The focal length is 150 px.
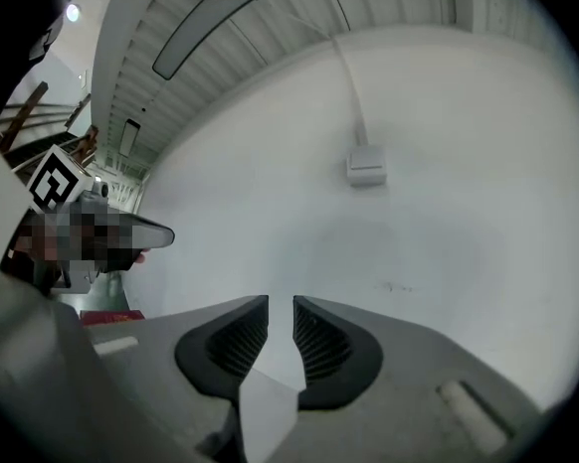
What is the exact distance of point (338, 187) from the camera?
35.8cm

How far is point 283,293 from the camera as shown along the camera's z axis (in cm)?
36.8

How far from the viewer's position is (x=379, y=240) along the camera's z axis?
29.4cm

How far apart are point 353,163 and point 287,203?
0.203 m

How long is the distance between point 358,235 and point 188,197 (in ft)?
2.889

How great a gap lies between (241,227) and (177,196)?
2.446 ft

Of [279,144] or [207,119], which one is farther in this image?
[207,119]

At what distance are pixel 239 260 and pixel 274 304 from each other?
176 millimetres

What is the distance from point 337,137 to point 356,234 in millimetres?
289

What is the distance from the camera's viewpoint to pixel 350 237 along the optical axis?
323 mm

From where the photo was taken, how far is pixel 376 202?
31.0cm

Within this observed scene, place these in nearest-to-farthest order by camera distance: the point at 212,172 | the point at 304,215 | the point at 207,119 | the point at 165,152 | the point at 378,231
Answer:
1. the point at 378,231
2. the point at 304,215
3. the point at 212,172
4. the point at 207,119
5. the point at 165,152

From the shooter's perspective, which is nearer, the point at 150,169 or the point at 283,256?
the point at 283,256

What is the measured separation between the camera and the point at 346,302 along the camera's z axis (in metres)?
0.297

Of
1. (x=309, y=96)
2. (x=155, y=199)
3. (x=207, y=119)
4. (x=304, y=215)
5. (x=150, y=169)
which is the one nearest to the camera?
(x=304, y=215)

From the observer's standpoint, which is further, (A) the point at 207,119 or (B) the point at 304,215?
(A) the point at 207,119

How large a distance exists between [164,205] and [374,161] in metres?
1.383

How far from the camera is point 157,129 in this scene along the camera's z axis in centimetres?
147.3

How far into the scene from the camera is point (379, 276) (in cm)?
28.0

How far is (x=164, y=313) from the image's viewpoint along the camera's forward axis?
0.664 metres

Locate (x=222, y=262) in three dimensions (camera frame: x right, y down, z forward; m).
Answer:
(-0.234, 0.113, 0.495)

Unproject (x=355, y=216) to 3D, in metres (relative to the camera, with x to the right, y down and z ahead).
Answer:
(0.150, -0.034, 0.327)

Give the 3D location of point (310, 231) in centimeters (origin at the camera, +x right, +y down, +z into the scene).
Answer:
(5.3, -0.1, 37.0)
